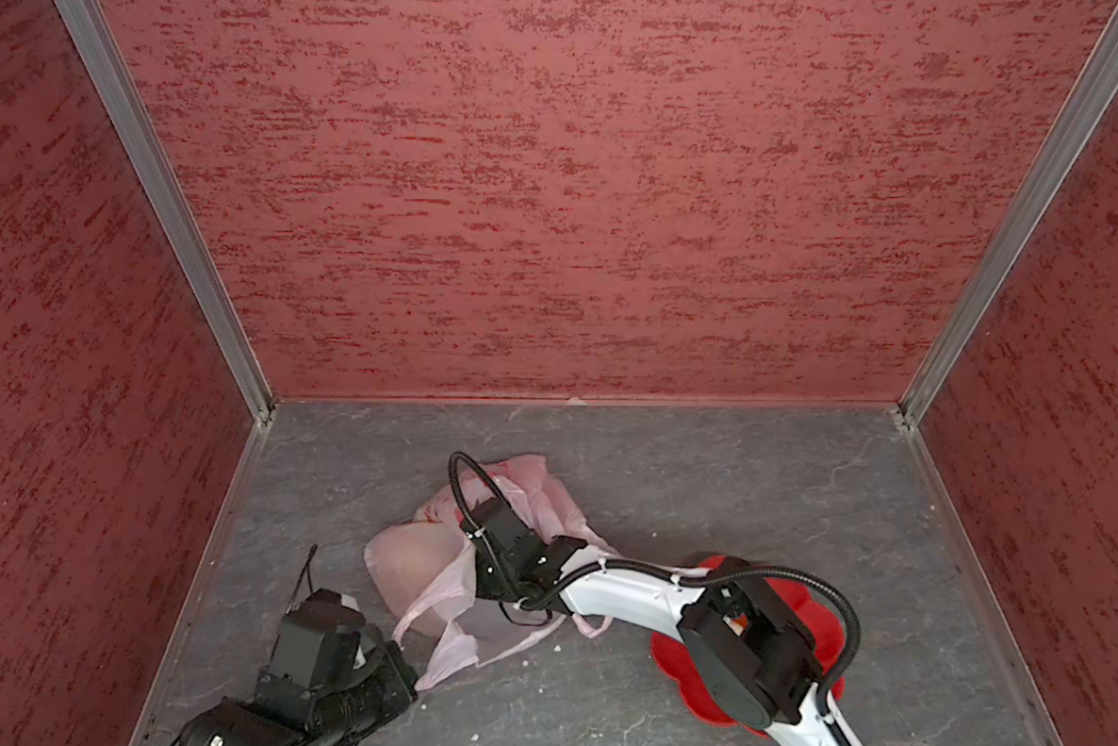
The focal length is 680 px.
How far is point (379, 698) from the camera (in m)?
0.648
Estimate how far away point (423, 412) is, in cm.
122.4
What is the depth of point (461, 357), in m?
1.196
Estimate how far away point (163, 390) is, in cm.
97.4
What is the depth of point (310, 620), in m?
0.554
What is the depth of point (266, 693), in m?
0.547
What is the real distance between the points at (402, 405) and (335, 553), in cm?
31.8
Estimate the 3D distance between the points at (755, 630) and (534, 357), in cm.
68.9
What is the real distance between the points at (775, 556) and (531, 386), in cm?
52.1
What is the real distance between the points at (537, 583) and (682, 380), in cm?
61.4
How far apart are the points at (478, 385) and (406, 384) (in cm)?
13.0
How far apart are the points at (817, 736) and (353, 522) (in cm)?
73.8
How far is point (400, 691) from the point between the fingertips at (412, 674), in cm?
10.8
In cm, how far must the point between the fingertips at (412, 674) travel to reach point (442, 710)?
15.9
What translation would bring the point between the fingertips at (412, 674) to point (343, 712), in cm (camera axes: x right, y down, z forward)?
-2.6, -1.5, -16.0
